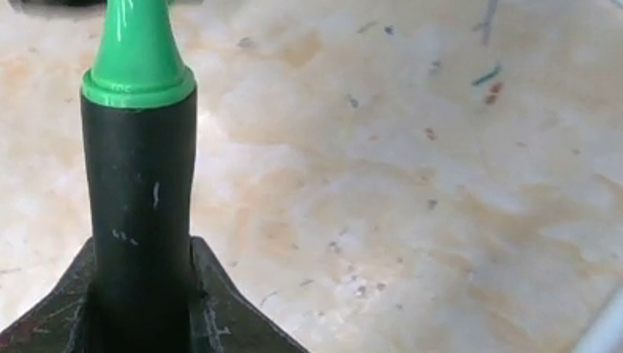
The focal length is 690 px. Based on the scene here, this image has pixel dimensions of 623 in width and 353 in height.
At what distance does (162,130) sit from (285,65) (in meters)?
0.224

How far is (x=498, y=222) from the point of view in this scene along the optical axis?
0.893 ft

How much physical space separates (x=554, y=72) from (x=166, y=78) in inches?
8.69

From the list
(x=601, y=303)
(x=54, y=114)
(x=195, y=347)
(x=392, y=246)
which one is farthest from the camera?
(x=54, y=114)

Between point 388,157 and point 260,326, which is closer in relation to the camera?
point 260,326

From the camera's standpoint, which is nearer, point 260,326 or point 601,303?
point 260,326

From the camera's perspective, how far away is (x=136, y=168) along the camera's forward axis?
0.299 feet

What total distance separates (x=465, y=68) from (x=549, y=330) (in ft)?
0.336

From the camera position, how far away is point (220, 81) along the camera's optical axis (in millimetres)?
316

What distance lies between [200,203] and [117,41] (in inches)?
8.63

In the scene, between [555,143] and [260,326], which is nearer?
[260,326]

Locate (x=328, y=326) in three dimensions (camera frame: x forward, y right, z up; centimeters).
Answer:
(27.8, 0.5, -5.9)

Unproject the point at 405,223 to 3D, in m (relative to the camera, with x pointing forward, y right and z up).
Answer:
(0.280, 0.035, -0.018)

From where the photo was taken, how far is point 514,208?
0.272 meters

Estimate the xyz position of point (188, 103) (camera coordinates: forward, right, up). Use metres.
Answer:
(0.092, -0.017, 0.010)

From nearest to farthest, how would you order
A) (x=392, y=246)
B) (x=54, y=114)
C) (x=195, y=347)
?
(x=195, y=347) < (x=392, y=246) < (x=54, y=114)

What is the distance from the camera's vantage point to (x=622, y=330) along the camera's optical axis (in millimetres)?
248

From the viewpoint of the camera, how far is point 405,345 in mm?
270

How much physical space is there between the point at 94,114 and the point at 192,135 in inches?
0.56

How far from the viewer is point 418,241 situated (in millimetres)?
278

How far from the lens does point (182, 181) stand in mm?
97

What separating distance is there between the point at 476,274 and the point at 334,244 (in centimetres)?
5.4

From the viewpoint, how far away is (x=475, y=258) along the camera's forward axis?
27.1 centimetres
